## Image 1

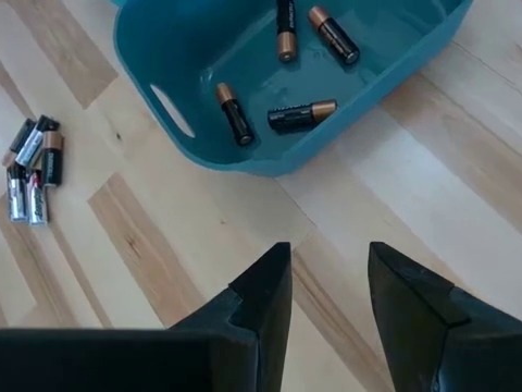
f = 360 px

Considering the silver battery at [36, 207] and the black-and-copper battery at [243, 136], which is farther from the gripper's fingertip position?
the silver battery
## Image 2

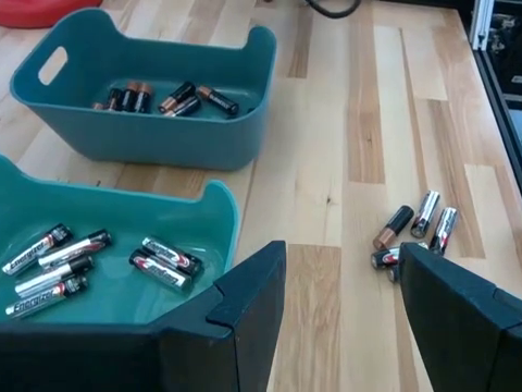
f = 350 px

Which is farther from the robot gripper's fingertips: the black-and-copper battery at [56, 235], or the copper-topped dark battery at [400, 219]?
the black-and-copper battery
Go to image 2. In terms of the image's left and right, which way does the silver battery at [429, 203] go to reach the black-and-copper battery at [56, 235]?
left
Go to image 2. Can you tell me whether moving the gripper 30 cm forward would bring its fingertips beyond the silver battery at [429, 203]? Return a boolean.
true
